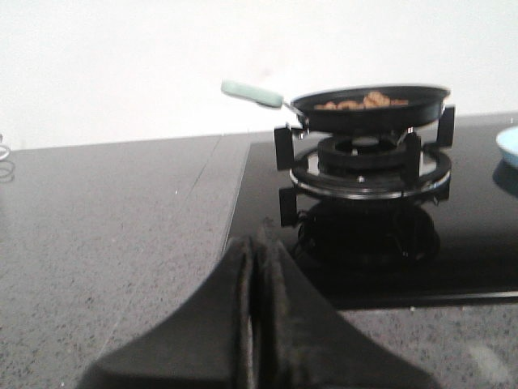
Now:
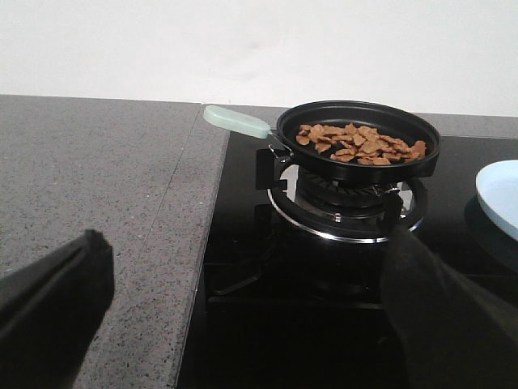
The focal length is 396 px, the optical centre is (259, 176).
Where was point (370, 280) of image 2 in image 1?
[401, 221]
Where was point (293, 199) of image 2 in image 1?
[315, 175]
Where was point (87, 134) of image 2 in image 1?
[118, 162]
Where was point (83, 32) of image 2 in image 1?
[113, 81]
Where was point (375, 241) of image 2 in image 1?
[402, 194]
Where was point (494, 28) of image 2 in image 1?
[488, 27]
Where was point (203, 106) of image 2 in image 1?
[224, 136]
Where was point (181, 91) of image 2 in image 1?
[203, 125]
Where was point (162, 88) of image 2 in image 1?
[185, 124]
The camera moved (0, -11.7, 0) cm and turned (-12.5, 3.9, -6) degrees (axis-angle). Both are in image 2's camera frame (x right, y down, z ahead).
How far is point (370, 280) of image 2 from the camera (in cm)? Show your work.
Match in image 1: (401, 221)
Lens distortion: small
Without the rotation = (401, 221) rotated by (12.5, -3.9, 6) degrees = (370, 147)
Parallax in y = 147 - 280 = -133 px
Pixels from centre = 147 - 176 = -29 px
Depth = (focal length * move down - pixels from centre * move ahead) / parallax = (396 * (-11.7) - (-29) * 0) / (-133) = (-4633.2 - 0) / (-133) = -4633.2 / (-133) = 34.8 cm
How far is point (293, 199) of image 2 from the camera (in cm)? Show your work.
Match in image 1: (315, 175)
Lens distortion: small
Without the rotation = (315, 175) rotated by (12.5, -3.9, 6) degrees = (293, 92)
Parallax in y = 92 - 199 = -107 px
Pixels from centre = 92 - 176 = -84 px
Depth = (focal length * move down - pixels from centre * move ahead) / parallax = (396 * (-11.7) - (-84) * 0) / (-107) = (-4633.2 - 0) / (-107) = -4633.2 / (-107) = 43.3 cm
